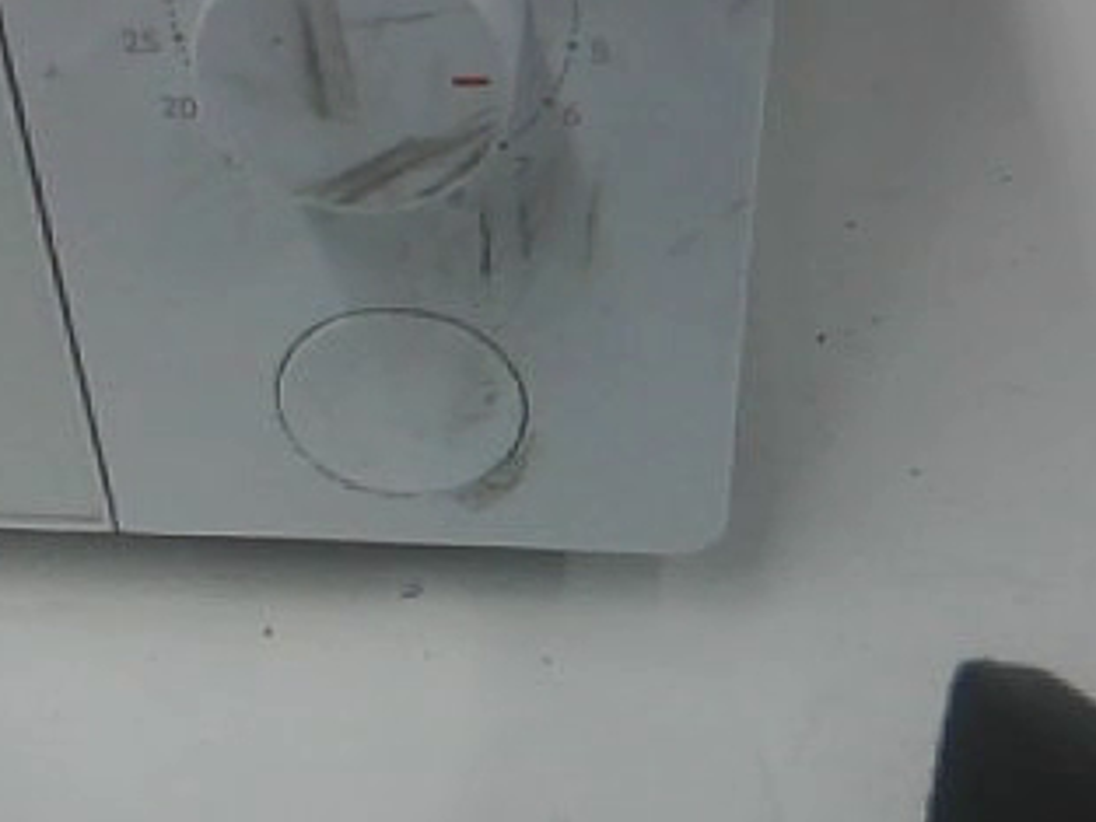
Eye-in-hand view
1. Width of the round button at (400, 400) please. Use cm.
About 3.6 centimetres.
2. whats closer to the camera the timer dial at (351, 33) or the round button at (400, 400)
Should be the timer dial.
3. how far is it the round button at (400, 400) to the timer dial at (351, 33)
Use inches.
Straight line: 2.8 inches.
